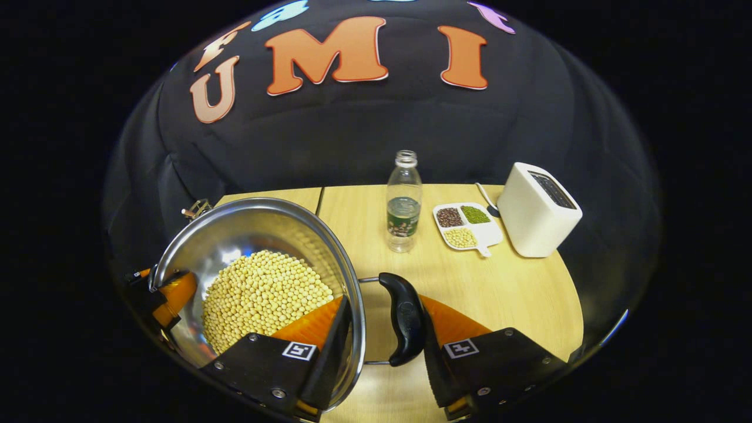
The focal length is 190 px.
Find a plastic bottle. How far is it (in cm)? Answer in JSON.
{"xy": [403, 185], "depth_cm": 24.1}
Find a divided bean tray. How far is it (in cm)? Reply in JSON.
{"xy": [486, 231], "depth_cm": 34.4}
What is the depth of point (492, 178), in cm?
56.6
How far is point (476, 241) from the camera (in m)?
0.322
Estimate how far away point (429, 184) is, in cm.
52.1
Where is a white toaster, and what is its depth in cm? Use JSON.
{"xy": [539, 209], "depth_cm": 23.6}
